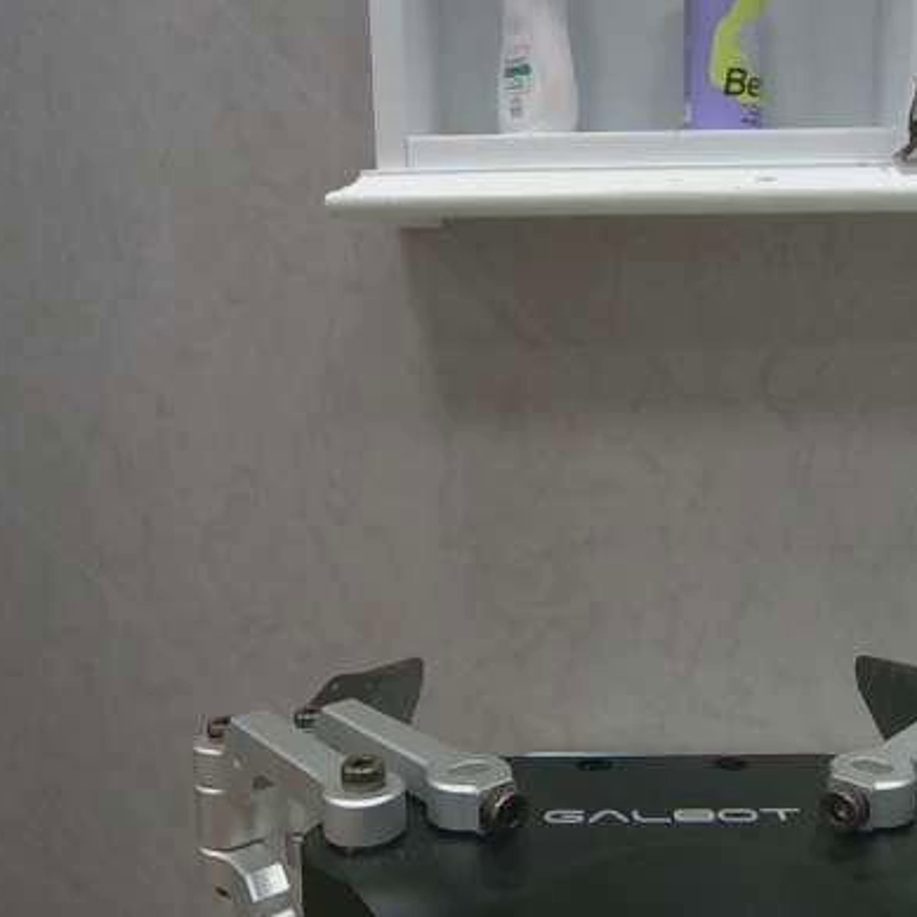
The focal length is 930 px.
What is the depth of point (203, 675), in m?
0.69
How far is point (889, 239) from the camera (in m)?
0.58
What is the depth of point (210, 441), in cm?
65.1
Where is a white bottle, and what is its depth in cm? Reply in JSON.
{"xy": [538, 90], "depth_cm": 51.2}
